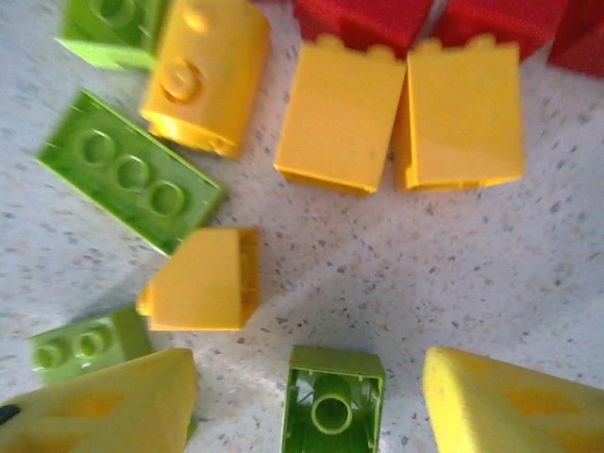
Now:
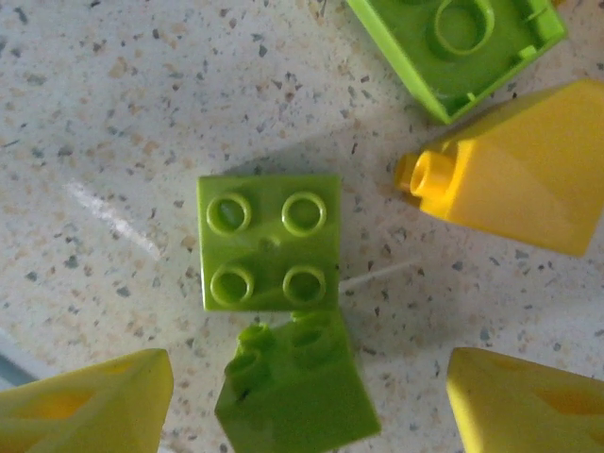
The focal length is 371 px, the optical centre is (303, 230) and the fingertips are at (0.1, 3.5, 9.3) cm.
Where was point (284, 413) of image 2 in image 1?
out of view
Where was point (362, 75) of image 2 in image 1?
[135, 236]
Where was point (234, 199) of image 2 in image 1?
[45, 348]
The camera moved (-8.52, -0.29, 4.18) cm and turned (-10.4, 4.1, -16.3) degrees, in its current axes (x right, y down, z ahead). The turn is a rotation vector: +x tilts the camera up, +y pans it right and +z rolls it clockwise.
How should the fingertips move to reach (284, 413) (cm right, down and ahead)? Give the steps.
Match in image 1: out of view, so can't triangulate
Estimated depth ≈ 7.8 cm
Right of the camera = (x - centre x) * depth / focal length = (284 - 303) * 7.8 / 371 = -0.4 cm
Down from the camera = (y - centre y) * depth / focal length = (413 - 230) * 7.8 / 371 = 3.8 cm
Offset = (right, down, depth) - fingertips = (-0.4, 3.8, 7.8) - (0.1, 3.5, 9.3) = (-0.5, 0.3, -1.5) cm
Would the fingertips close on that exact spot? yes
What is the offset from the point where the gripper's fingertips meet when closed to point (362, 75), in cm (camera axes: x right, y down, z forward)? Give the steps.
Match in image 1: (135, 236)
Lens distortion: small
Corrected for the turn = (135, 236) rotated by (10.4, -4.1, 16.3) degrees = (113, 113)
Disparity in x = 113 - 362 = -249 px
Pixels from centre = 113 - 303 = -190 px
Depth = (focal length * move right - pixels from centre * move ahead) / disparity = (371 * (-8.52) - (-190) * 4.18) / (-249) = (-3160.92 - (-794.2)) / (-249) = -2366.72 / (-249) = 9.5 cm
Right of the camera = (x - centre x) * depth / focal length = (362 - 303) * 9.5 / 371 = 1.5 cm
Down from the camera = (y - centre y) * depth / focal length = (75 - 230) * 9.5 / 371 = -4.0 cm
Offset = (right, down, depth) - fingertips = (1.5, -4.0, 9.5) - (0.1, 3.5, 9.3) = (1.4, -7.5, 0.2) cm
Would the fingertips close on that exact spot? no
